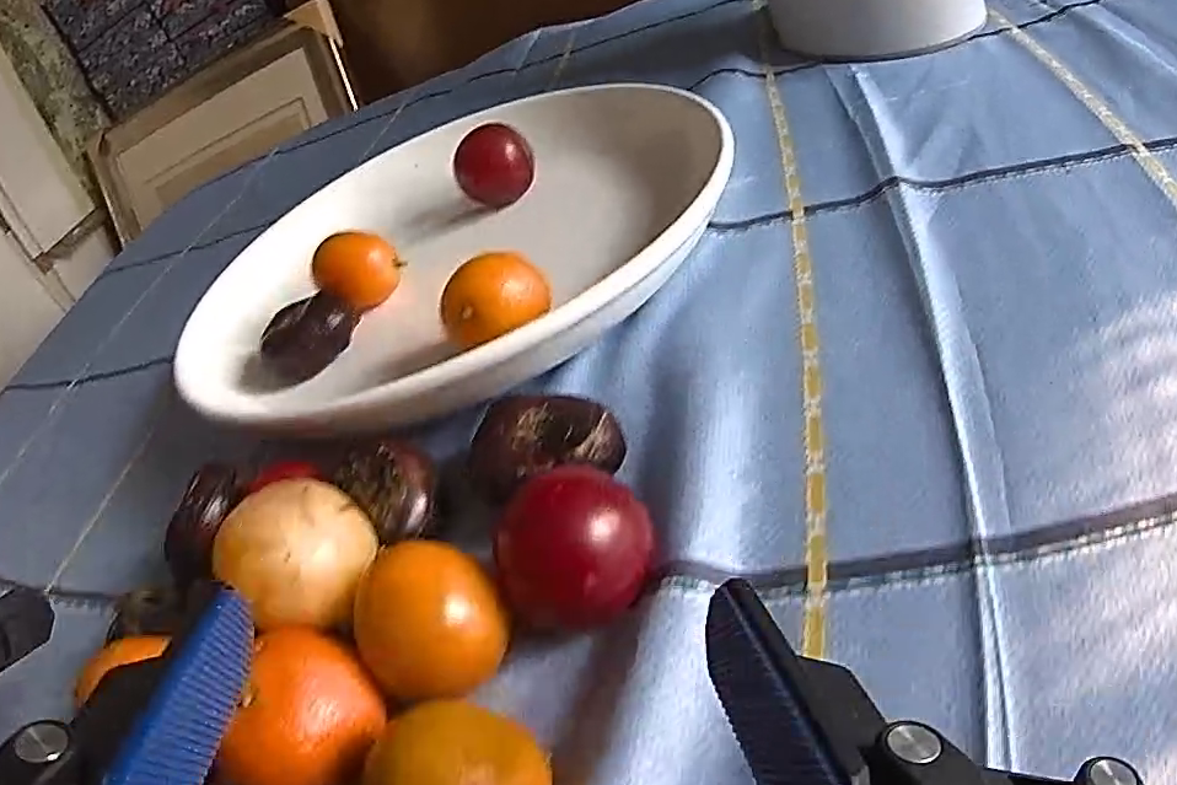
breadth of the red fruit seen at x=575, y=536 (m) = 0.037
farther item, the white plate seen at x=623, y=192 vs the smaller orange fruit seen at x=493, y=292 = white plate
